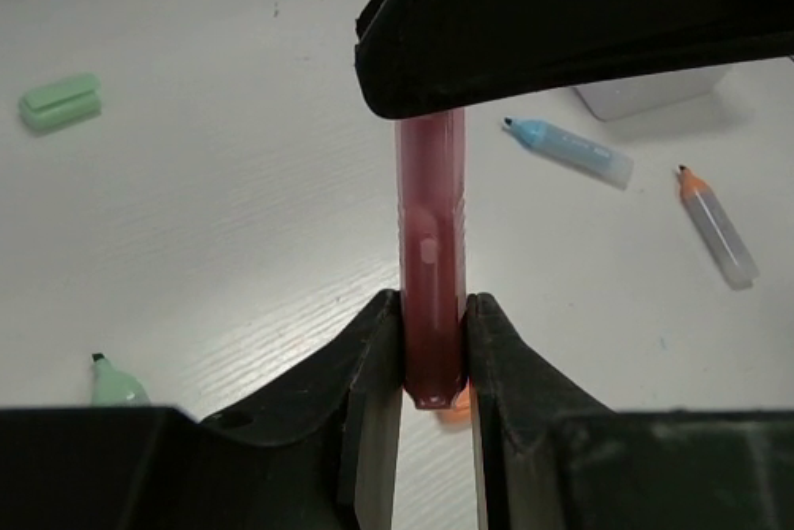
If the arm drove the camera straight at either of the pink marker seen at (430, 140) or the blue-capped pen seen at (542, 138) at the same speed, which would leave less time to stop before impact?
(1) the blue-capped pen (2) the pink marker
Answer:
2
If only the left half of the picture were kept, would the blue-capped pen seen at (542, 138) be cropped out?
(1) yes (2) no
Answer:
1
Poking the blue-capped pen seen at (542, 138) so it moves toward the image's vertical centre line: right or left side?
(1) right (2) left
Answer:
1
